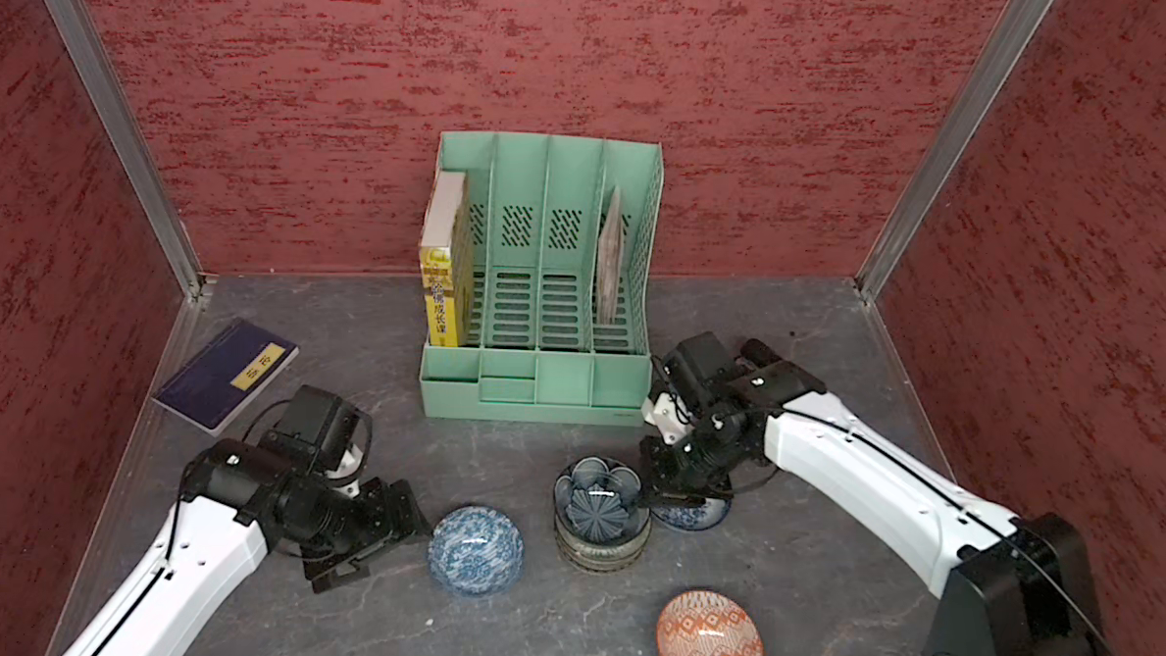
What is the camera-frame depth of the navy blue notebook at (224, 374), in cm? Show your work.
Actual span: about 20.0 cm
Opposite edges: (179, 420), (270, 328)
Span in pixels = sqrt((270 - 179)^2 + (420 - 328)^2) = 129 px
Focal length: about 710 px
Depth = focal length * actual span / span in pixels = 710 * 20.0 / 129 = 110.1 cm
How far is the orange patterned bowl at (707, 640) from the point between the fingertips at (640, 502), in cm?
18.2
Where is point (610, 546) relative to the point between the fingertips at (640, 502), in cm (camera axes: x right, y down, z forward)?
-4.0, 4.5, -2.7
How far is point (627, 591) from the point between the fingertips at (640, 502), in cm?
13.4
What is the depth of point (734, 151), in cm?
107.3
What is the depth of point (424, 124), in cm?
104.2
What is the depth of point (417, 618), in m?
0.876
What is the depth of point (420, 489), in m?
0.975
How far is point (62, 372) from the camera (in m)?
0.909
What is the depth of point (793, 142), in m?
1.062
